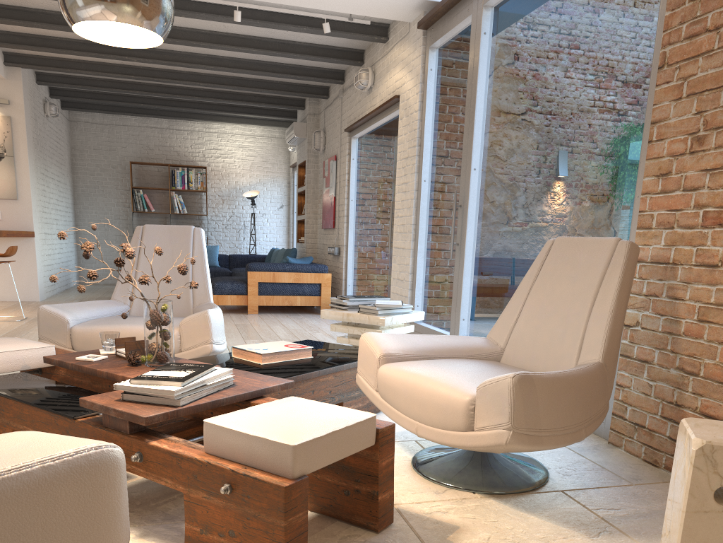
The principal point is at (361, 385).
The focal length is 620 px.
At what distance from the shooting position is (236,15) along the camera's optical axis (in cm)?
526

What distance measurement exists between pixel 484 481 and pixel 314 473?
719 millimetres

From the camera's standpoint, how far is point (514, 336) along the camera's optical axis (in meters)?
2.84

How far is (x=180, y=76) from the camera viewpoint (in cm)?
812

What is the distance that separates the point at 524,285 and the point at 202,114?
9.61m

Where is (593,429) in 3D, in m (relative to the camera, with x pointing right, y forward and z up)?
(0.86, 2.29, -0.16)

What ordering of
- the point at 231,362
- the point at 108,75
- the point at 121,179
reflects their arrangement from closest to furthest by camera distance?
the point at 231,362
the point at 108,75
the point at 121,179

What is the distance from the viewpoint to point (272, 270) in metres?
7.73

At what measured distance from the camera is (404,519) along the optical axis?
214 cm

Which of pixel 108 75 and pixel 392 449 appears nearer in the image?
pixel 392 449

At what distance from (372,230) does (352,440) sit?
223 inches

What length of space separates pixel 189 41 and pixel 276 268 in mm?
2593

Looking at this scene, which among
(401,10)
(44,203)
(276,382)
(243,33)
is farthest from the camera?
(44,203)

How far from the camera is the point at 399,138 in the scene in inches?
232

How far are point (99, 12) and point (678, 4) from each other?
7.49 feet

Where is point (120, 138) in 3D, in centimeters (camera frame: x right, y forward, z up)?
(-434, 1109, 445)

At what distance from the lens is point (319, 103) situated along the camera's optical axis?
30.3 feet

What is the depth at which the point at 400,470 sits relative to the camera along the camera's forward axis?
8.52 ft

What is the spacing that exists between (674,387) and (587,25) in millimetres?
2038

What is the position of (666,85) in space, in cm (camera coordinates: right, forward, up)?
(130, 263, 128)

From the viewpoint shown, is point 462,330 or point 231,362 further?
point 462,330

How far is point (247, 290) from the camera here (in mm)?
7719

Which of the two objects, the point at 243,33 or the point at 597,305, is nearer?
the point at 597,305
